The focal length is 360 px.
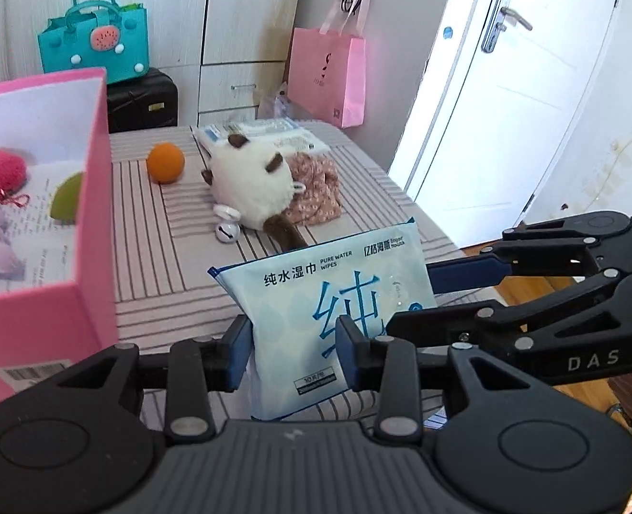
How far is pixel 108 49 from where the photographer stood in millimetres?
678

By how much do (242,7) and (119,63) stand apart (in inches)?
19.21

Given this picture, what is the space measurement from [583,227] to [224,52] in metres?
1.225

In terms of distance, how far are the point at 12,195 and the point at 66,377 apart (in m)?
0.330

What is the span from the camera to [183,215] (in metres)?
0.313

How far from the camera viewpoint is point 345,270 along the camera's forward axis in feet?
0.600

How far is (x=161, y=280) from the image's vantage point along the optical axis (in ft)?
0.847

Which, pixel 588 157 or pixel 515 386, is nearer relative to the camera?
pixel 515 386

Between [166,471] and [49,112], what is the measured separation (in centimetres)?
38.5

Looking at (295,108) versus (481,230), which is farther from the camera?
(481,230)

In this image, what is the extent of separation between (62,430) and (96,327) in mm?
103

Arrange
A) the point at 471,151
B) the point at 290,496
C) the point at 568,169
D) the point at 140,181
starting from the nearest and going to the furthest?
the point at 290,496 < the point at 140,181 < the point at 471,151 < the point at 568,169

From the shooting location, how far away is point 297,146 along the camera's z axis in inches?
16.05

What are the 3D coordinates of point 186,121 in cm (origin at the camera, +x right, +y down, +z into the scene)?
(-47.1, -49.2, 117.8)

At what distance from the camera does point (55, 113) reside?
0.277 metres

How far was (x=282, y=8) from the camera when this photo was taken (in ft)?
3.441

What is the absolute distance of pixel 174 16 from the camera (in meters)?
0.864

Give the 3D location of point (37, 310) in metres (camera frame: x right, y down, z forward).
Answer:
(-0.110, 0.023, 0.109)

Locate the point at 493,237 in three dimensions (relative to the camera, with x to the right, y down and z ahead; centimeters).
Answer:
(84.8, -8.2, 155.1)

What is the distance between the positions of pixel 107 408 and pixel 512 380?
9.6 centimetres

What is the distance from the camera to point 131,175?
0.337 meters

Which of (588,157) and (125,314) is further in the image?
(588,157)

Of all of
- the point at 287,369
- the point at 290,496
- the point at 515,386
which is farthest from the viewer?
the point at 287,369
